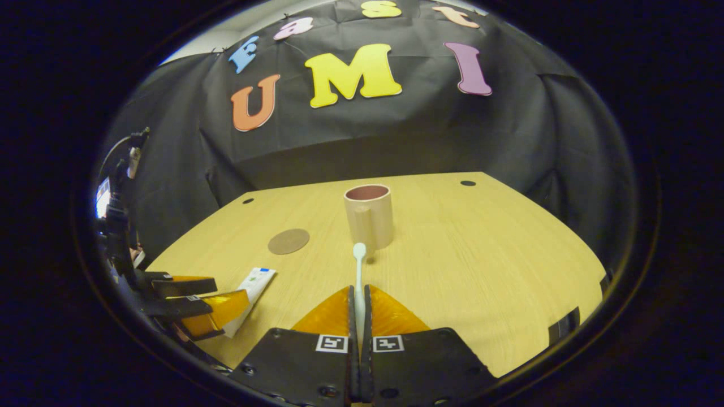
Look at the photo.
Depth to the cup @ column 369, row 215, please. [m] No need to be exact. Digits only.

0.27

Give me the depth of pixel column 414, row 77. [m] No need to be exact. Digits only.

0.47

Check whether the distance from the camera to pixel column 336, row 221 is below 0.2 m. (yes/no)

no

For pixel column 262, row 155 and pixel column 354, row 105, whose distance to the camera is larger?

pixel column 262, row 155

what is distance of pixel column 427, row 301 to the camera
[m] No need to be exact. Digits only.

0.19

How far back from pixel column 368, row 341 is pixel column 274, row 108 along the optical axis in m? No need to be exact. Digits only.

0.53

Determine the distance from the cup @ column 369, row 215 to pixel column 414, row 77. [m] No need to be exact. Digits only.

0.61

